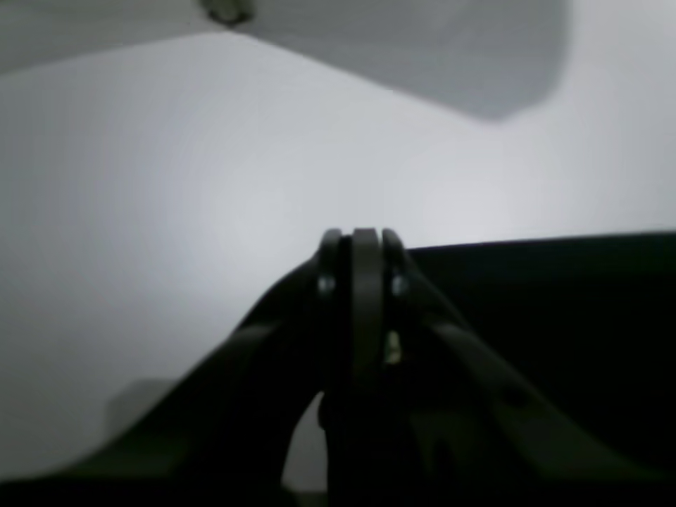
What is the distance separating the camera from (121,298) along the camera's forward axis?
19.2 cm

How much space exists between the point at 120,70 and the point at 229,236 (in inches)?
4.43

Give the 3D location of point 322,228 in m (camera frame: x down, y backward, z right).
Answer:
(-0.013, -0.193, -0.007)

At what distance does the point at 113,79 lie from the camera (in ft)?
0.697

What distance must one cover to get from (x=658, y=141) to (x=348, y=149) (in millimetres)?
163

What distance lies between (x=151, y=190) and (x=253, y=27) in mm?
105

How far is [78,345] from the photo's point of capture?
0.621 ft

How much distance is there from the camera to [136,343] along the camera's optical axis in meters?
0.188

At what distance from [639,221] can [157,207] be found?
245mm

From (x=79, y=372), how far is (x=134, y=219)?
0.256 feet

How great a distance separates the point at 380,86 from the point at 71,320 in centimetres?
19.6

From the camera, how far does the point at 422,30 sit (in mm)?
209

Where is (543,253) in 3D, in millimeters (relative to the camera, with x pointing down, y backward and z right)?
(0, -185, 102)

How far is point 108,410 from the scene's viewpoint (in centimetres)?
18.4

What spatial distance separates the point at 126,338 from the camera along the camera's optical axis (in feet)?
0.619

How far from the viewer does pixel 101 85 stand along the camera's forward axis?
0.212 m

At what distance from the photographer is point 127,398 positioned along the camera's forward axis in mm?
184

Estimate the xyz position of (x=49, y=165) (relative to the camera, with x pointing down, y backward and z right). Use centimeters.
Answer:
(-4.6, -20.5, -15.0)
